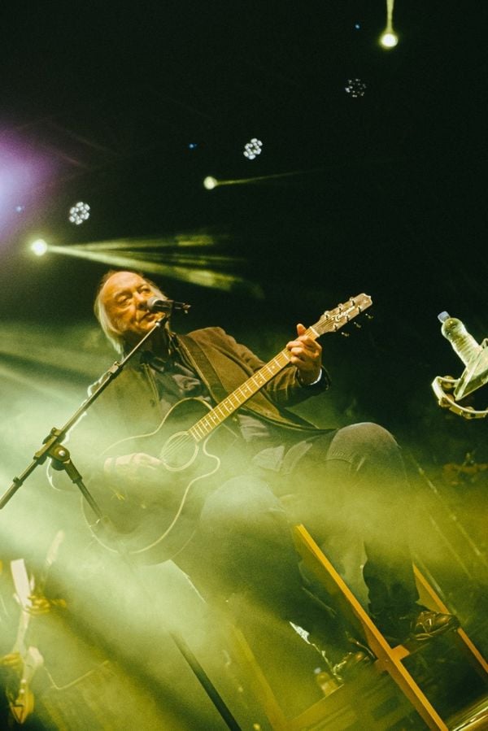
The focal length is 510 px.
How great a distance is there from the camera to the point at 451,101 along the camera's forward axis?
3752 millimetres

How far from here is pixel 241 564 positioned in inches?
86.6

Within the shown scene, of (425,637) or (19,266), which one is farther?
(19,266)

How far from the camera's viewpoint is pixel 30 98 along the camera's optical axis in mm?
4023

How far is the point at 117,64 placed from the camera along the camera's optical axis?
394 centimetres

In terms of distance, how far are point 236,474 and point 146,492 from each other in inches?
17.1

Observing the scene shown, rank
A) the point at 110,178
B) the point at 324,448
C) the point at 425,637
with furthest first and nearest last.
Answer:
the point at 110,178 → the point at 324,448 → the point at 425,637

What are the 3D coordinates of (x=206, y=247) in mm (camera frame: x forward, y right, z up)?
(4656, -340, 1083)

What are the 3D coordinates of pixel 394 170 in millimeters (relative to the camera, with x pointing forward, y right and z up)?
(3988, 1180, 1535)

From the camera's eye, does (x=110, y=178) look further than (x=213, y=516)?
Yes

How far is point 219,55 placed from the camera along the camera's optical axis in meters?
3.99

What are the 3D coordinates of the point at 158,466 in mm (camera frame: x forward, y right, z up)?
(2383, -403, -474)

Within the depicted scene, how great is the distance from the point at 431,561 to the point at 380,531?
58.6 inches

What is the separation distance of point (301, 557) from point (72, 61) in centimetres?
390

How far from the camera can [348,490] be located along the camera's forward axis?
221cm

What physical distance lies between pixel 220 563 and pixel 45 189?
368cm

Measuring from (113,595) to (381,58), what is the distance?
170 inches

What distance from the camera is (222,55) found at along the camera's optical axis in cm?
398

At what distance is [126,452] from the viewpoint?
259 cm

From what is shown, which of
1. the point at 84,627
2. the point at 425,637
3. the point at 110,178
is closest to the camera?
the point at 425,637

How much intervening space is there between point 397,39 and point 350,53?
0.35 m

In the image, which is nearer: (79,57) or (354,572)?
(354,572)

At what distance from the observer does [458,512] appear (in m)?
3.29
